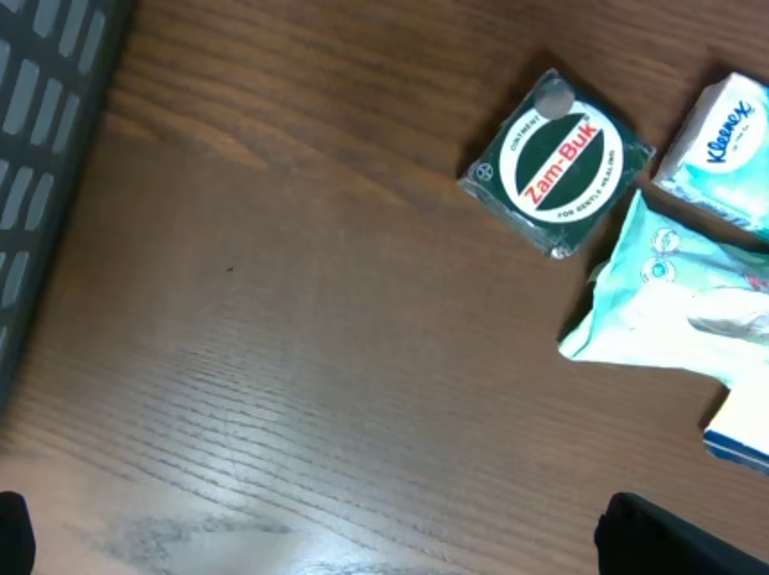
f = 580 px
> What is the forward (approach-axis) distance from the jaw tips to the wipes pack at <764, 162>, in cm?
about 19.2 centimetres
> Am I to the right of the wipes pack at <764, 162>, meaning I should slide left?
no
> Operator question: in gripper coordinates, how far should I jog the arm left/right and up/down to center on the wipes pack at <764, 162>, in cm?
right by 20.3 centimetres and up by 2.4 centimetres
